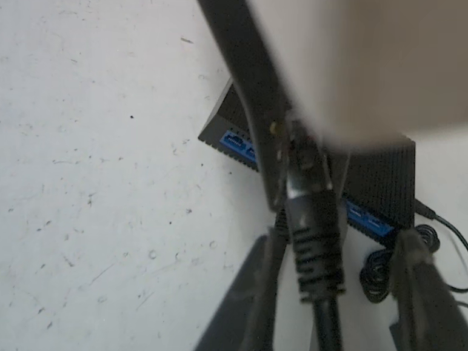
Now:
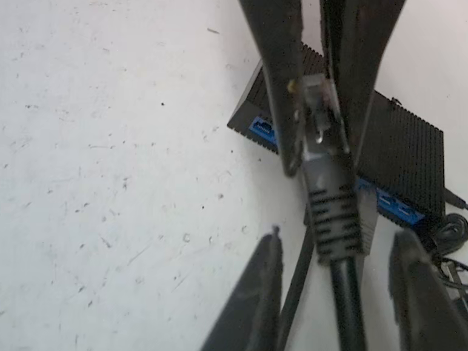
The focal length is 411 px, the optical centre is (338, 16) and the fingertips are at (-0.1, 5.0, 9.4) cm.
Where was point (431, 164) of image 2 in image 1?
[402, 175]
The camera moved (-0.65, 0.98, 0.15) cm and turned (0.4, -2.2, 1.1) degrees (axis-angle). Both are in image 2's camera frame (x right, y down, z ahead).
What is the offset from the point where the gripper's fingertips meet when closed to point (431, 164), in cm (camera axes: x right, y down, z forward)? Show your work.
In image 1: (402, 175)
Lens distortion: small
Without the rotation = (402, 175) rotated by (-0.4, 2.2, -1.1) degrees = (422, 178)
Shift in y = 178 - 164 = 14 px
Pixels from centre = 178 - 16 = 162 px
Depth = (focal length × move down - pixels from centre × move ahead) / shift = (411 × 0.98 - 162 × 0.15) / 14 = (402.78 - 24.3) / 14 = 378.48 / 14 = 27.0 cm
Right of the camera ≈ 6.1 cm
Down from the camera ≈ 9.1 cm
From the fingertips = (right, down, depth) - fingertips = (6.1, 9.1, 27.0) - (-0.1, 5.0, 9.4) = (6.2, 4.1, 17.6) cm
Would closing now pinch that exact spot? no
